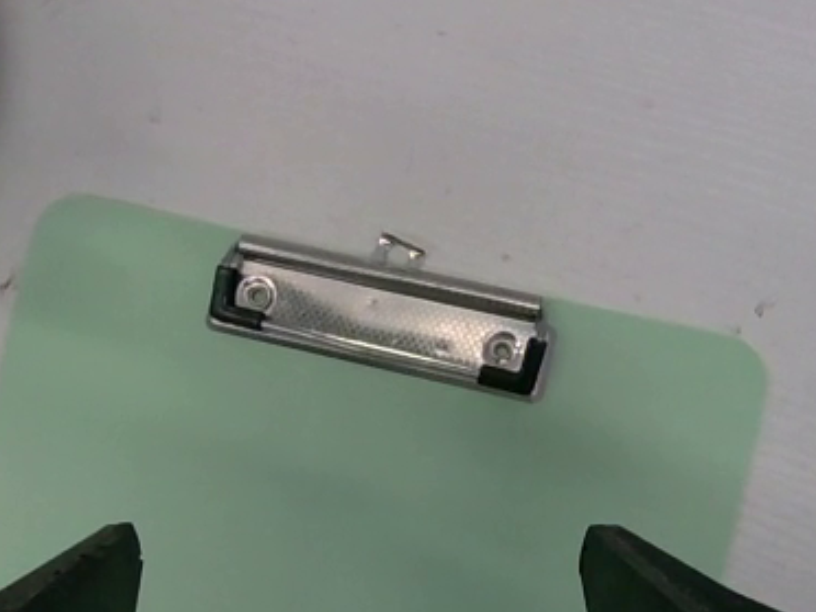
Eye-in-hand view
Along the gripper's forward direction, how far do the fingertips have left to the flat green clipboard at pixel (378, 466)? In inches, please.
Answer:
3 in
